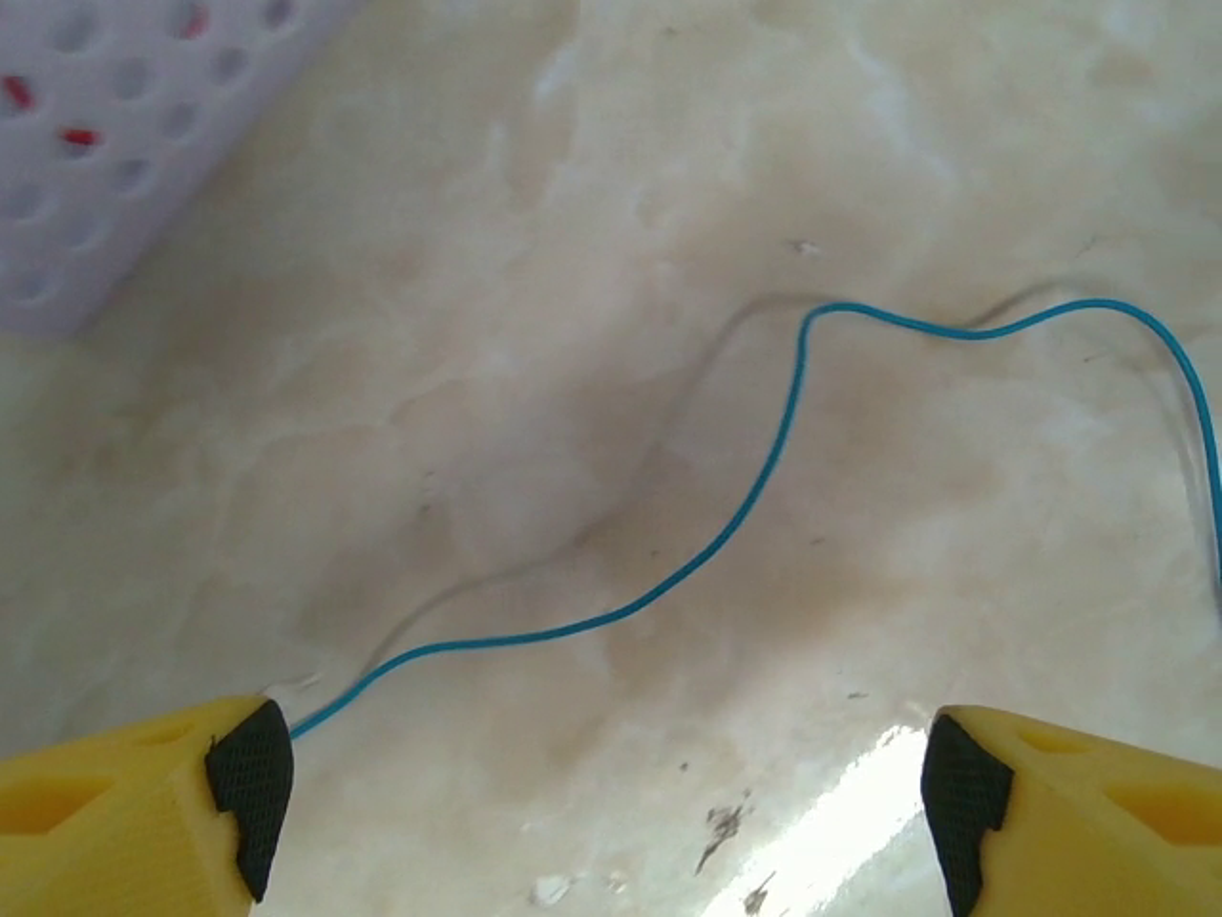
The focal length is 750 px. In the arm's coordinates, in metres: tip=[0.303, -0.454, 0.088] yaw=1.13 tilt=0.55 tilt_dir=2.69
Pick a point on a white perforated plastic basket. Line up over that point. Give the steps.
White perforated plastic basket: pixel (128, 96)
Spot straight below the gripper: (602, 654)
Gap right in the image ≈ -0.086 m
Gap up in the image ≈ 0.104 m
Image right, in the arm's axes = (cos(yaw), sin(yaw)) = (cos(1.13), sin(1.13)) = (0.427, 0.904)
Image up, in the arm's axes = (-sin(yaw), cos(yaw)) = (-0.904, 0.427)
Move = gap right · image right + gap up · image up = -0.086 · (0.427, 0.904) + 0.104 · (-0.904, 0.427) = (-0.131, -0.033) m
New position = tip + move = (0.303, -0.454) + (-0.131, -0.033) = (0.172, -0.487) m
Length of the move = √((-0.131)² + (-0.033)²) = 0.135 m
Lined up already (within 0.02 m)? 0.135 ≥ 0.02, so no
